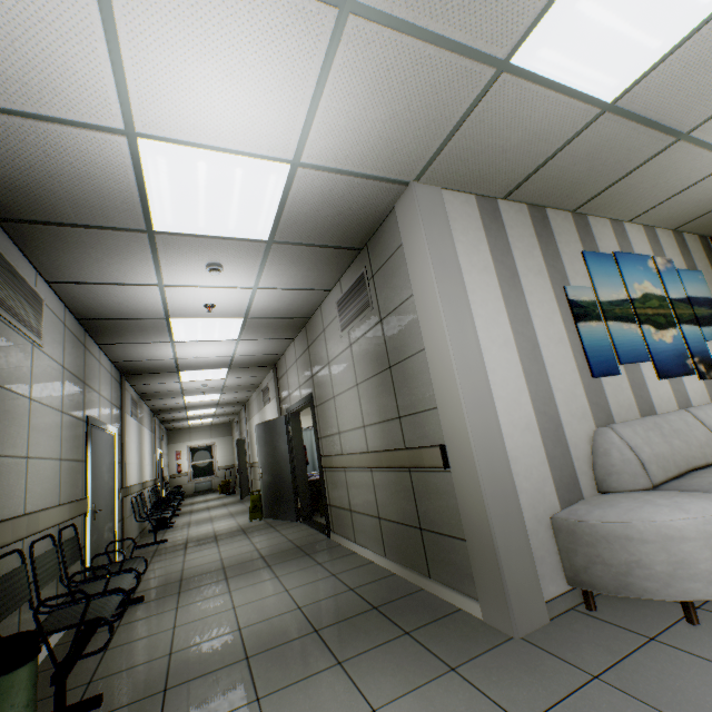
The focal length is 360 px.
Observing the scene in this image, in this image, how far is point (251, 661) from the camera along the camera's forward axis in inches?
94.9

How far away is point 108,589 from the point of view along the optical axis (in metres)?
2.96

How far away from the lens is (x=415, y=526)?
10.5 ft

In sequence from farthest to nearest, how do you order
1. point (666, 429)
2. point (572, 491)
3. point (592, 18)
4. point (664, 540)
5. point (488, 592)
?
point (666, 429) > point (572, 491) > point (488, 592) > point (664, 540) > point (592, 18)

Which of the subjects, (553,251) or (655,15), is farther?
(553,251)

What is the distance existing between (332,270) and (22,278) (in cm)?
280

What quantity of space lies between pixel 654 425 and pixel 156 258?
4772mm

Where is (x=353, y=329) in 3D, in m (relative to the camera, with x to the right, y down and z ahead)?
(-0.03, -0.31, 4.20)

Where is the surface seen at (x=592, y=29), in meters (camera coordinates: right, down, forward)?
(1.30, -1.80, 1.96)

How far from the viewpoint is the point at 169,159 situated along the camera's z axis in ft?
7.68

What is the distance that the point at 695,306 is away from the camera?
14.0 feet

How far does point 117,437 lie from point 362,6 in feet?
22.4

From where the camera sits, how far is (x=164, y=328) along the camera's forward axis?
16.6 ft

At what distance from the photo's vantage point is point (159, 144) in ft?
7.27

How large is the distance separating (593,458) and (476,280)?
1.71 metres

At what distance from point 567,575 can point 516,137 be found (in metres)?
3.12

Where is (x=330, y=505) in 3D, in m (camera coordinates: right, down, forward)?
(-0.37, 2.20, 5.22)

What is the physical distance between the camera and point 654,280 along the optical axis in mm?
4062

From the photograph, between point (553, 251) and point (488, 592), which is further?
point (553, 251)

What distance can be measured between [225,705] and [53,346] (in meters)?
3.50

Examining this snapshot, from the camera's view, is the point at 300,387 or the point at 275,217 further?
the point at 300,387

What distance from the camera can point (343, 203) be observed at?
304cm

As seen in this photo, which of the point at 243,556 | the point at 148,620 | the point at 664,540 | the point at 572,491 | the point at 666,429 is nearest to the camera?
the point at 664,540
